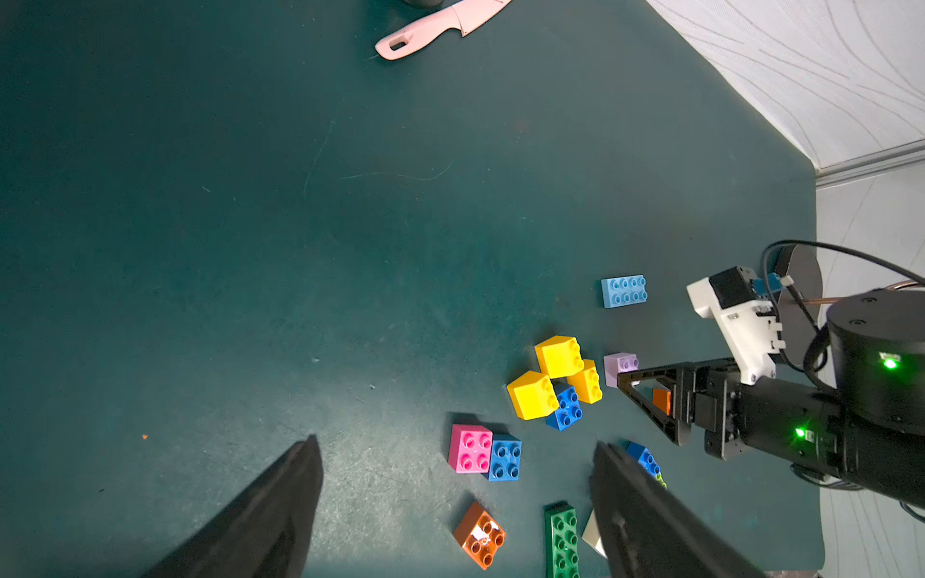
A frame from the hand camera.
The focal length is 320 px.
If a robot used the orange brick seen at [480, 534]'s position as its estimate of where the light blue longer brick seen at [624, 290] is, which way would that estimate be off in the image, right or left? left
On the horizontal interval spanning the centers of the light blue longer brick seen at [624, 290] and the pink knife seen at [412, 34], which end, right or left, is the pink knife seen at [412, 34] at? left
